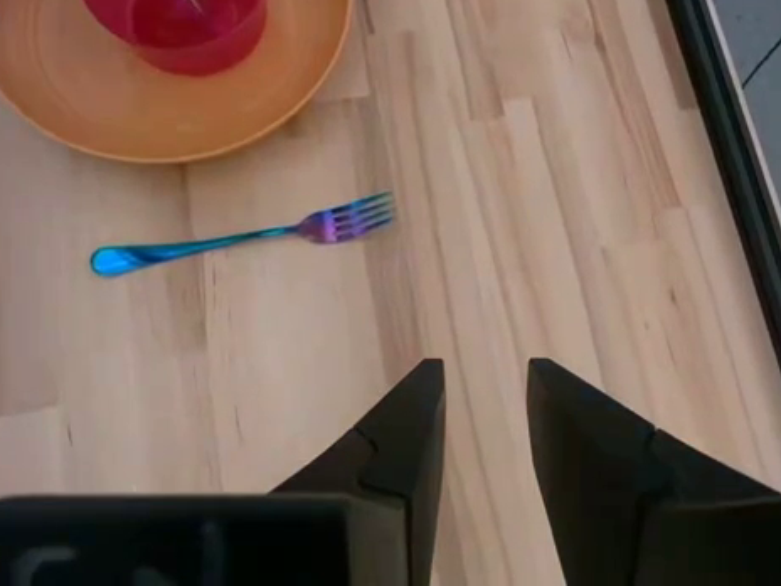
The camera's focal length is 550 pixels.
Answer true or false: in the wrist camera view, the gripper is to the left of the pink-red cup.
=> false
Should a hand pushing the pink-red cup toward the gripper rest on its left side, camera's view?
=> yes
